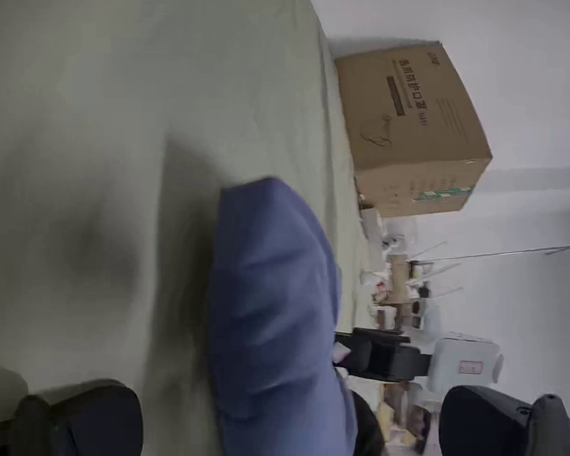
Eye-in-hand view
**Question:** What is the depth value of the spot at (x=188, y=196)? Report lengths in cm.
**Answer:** 11.3 cm

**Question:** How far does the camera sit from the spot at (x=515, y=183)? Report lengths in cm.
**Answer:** 183.0 cm

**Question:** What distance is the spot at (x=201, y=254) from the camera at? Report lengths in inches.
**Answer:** 4.5 in

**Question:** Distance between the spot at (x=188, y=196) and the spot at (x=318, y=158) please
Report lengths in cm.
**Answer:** 27.5 cm

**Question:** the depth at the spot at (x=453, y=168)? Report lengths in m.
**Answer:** 0.791 m

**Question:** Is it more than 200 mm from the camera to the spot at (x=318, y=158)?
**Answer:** yes

